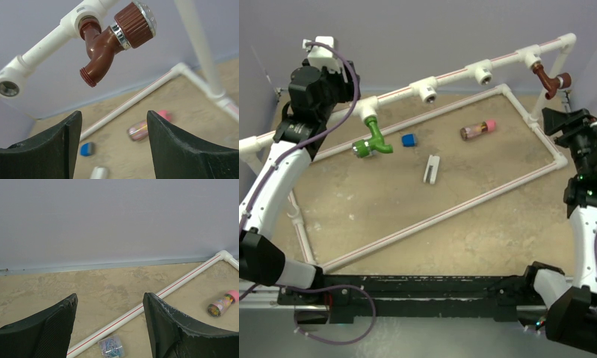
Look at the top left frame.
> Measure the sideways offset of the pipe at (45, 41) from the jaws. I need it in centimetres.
Something like 10 centimetres left.
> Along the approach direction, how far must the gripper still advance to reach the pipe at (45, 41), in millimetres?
139 millimetres or so.
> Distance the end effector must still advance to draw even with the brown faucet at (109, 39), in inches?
Approximately 2 inches.
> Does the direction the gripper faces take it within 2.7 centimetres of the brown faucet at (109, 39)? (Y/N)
N
